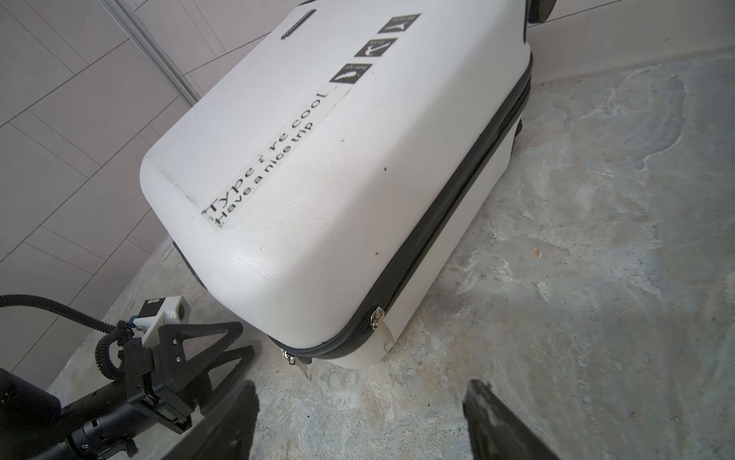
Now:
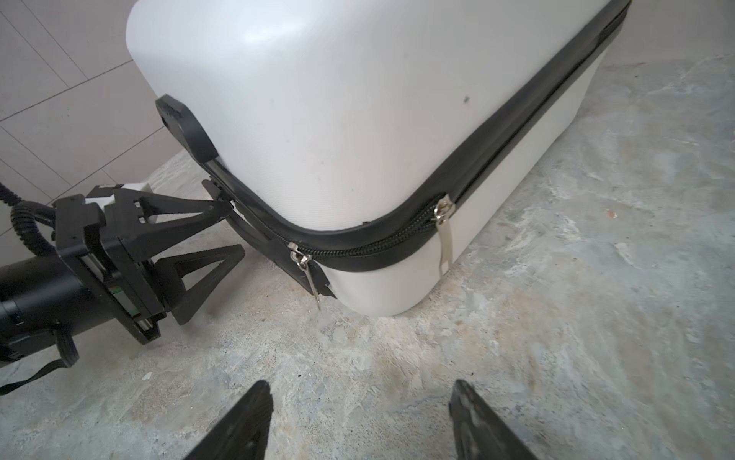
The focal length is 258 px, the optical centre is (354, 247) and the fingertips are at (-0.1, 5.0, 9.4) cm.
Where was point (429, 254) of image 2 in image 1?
[376, 340]
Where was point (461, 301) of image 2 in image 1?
[421, 344]
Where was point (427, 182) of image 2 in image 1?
[363, 303]
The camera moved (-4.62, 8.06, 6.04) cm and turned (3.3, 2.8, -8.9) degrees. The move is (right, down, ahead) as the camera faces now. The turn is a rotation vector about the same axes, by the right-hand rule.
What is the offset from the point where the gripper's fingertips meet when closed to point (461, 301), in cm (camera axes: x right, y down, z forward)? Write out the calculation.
In image 1: (421, 344)
Lens distortion: small
Corrected for the turn = (421, 344) rotated by (-3.3, -2.8, 8.9) degrees = (392, 369)
Parallax in x = 392 − 461 = -69 px
Pixels from centre = 392 − 354 = 38 px
Depth = (focal length × move right − pixels from centre × move ahead) ÷ parallax = (258 × (-4.62) − 38 × 6.04) ÷ (-69) = (-1191.96 − 229.52) ÷ (-69) = -1421.48 ÷ (-69) = 20.6 cm
Right of the camera ≈ 8.6 cm
Down from the camera ≈ 4.0 cm
Offset = (right, down, depth) − fingertips = (8.6, 4.0, 20.6) − (-0.1, 5.0, 9.4) = (8.7, -1.0, 11.2) cm
Would the fingertips close on that exact spot? no
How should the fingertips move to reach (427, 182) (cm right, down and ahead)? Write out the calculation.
In image 1: (363, 303)
Lens distortion: small
Corrected for the turn = (363, 303) rotated by (-3.3, -2.8, 8.9) degrees = (340, 318)
Parallax in y = 318 − 182 = 136 px
Pixels from centre = 318 − 247 = 71 px
Depth = (focal length × move down − pixels from centre × move ahead) ÷ parallax = (258 × 8.06 − 71 × 6.04) ÷ 136 = (2079.48 − 428.84) ÷ 136 = 1650.64 ÷ 136 = 12.1 cm
Right of the camera ≈ 3.4 cm
Down from the camera ≈ -2.8 cm
Offset = (right, down, depth) − fingertips = (3.4, -2.8, 12.1) − (-0.1, 5.0, 9.4) = (3.5, -7.8, 2.7) cm
Would the fingertips close on that exact spot? no
